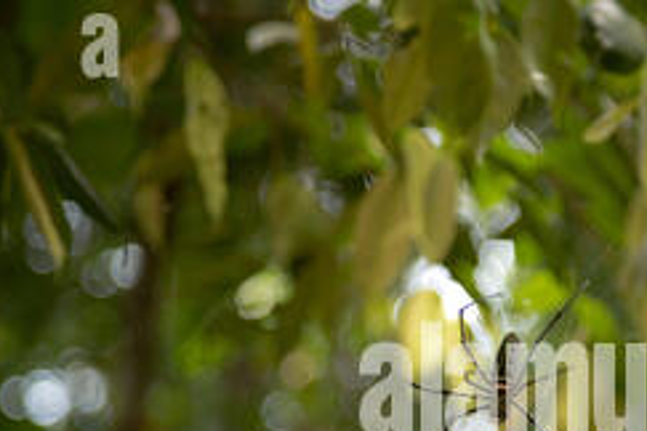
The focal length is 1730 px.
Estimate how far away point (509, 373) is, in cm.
121.2
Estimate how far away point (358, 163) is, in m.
1.458
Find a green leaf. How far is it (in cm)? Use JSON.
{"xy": [206, 131], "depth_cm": 121.0}
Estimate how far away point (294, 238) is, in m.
1.389
